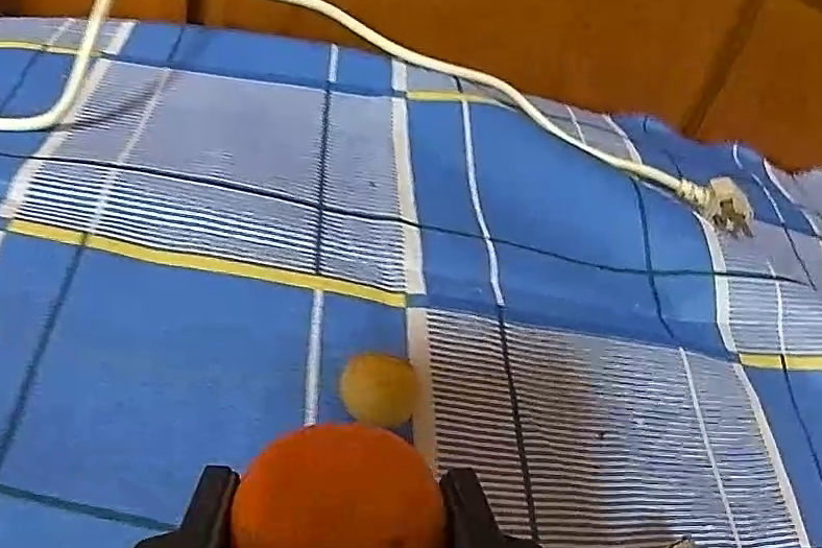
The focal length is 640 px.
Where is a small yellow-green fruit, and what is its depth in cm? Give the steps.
Pixel: (379, 389)
Endpoints: (338, 381), (418, 398)
Size in pixels = sqrt((418 - 338)^2 + (398 - 381)^2) = 82 px
Actual size ≈ 2.7 cm
Depth = focal length * actual size / size in pixels = 640 * 2.7 / 82 = 21.1 cm
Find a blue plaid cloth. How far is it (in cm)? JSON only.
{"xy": [175, 340], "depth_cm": 22.2}
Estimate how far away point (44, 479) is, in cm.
17.5
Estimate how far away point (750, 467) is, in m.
0.237
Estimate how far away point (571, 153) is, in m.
0.335
